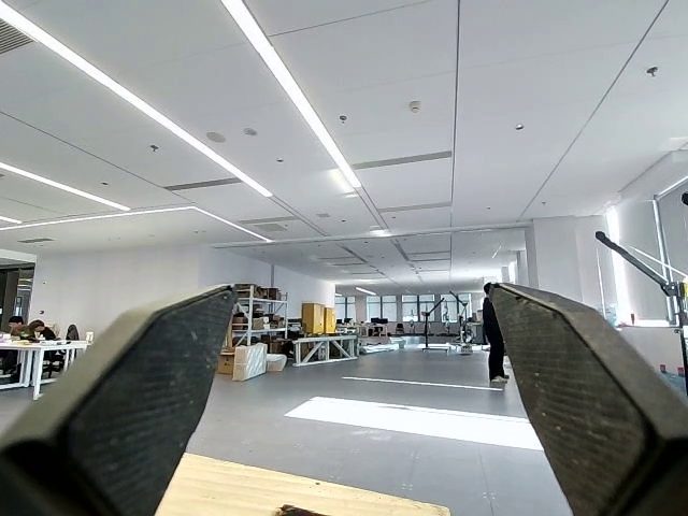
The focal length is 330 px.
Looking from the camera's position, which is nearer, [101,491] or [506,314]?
[101,491]

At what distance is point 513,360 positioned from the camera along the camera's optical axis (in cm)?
8.7

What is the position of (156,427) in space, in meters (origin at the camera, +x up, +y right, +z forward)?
(-0.030, -0.039, 0.064)

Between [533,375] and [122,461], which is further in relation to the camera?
[533,375]

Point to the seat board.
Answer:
[269, 495]

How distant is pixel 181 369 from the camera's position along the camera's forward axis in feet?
0.23

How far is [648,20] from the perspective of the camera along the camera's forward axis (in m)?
1.65

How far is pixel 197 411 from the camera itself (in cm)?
7.8

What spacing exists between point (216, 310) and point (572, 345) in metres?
0.08

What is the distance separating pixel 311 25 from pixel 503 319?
7.326 feet

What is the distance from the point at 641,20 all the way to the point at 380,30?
1.38 meters

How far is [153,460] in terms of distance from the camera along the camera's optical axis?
0.06 meters

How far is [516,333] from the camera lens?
8.4 centimetres

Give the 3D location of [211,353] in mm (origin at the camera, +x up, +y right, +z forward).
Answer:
(-20, -37, 83)

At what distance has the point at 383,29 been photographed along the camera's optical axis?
6.009 ft

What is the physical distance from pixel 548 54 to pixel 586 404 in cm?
254.4

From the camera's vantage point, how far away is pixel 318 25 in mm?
1813
